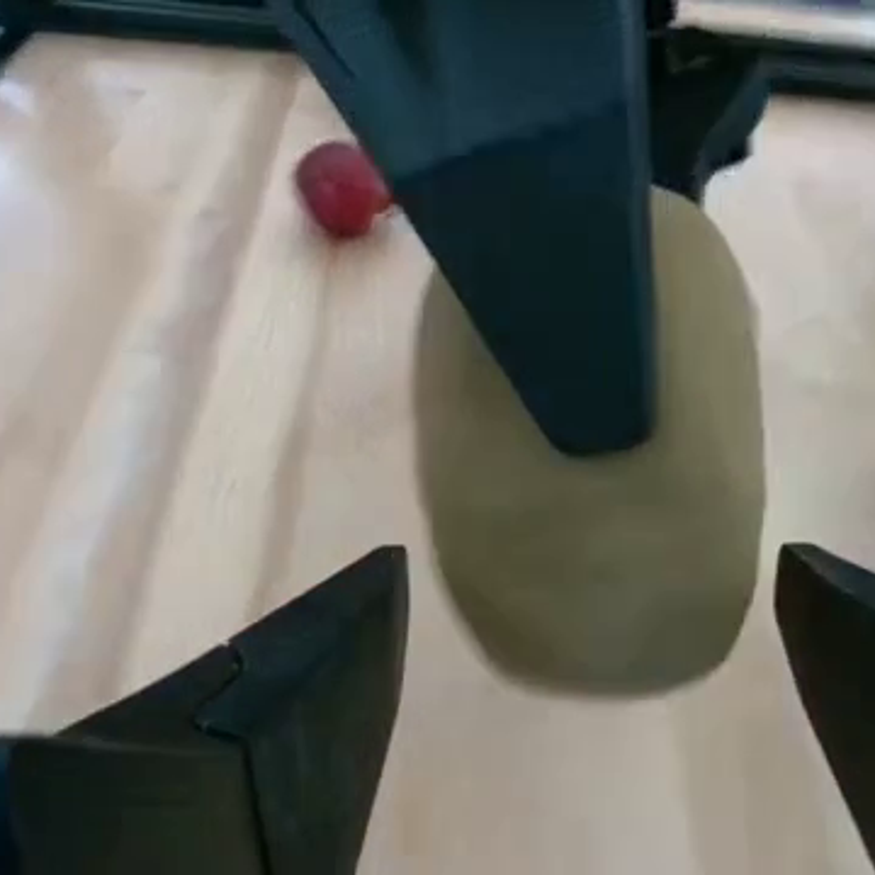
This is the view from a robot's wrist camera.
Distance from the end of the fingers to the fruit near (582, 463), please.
around 0.9 in
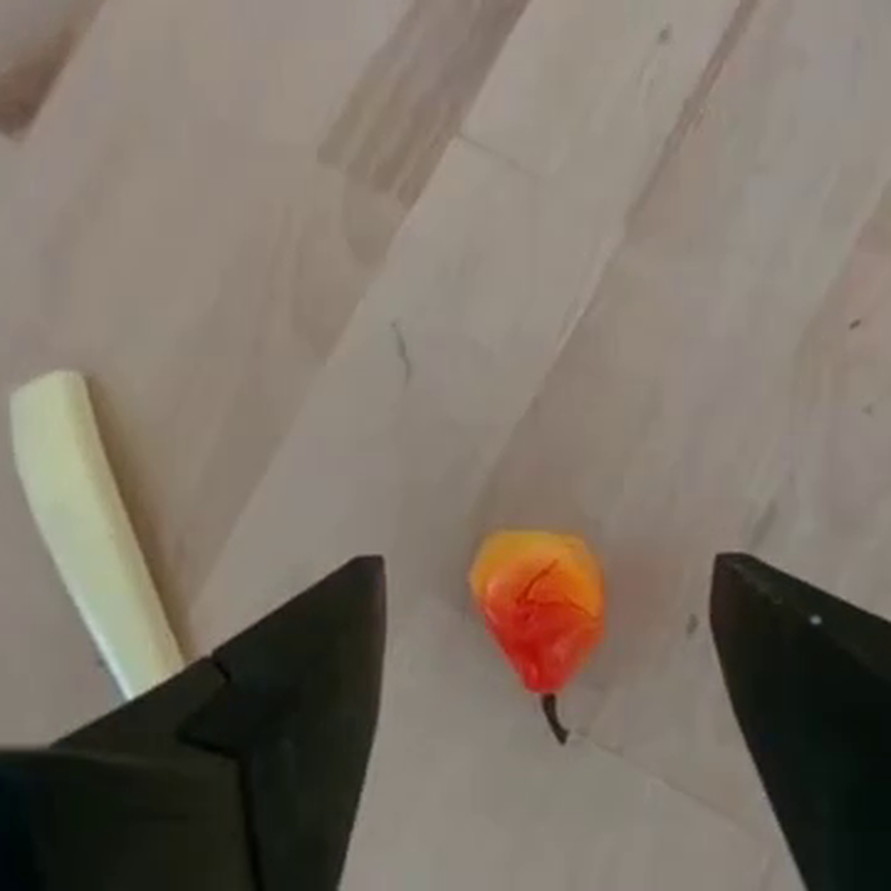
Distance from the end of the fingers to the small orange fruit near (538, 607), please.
around 2.3 in
